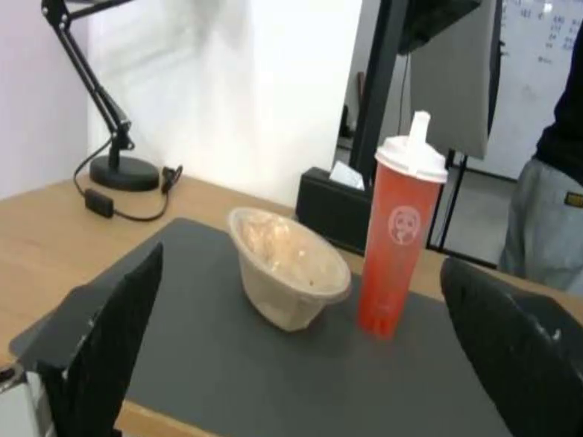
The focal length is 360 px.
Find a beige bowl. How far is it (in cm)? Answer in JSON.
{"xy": [316, 274], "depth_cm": 50.6}
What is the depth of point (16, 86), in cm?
90.3
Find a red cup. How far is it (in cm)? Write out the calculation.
Location: (411, 176)
Edge pixels: (369, 221), (427, 228)
Apparent size = √((427 − 369)² + (228 − 221)²) = 58 px
Actual size ≈ 7.0 cm
Depth = focal length × actual size / apparent size = 360 × 7.0 / 58 = 43.4 cm
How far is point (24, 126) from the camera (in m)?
0.945
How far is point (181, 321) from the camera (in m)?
0.427
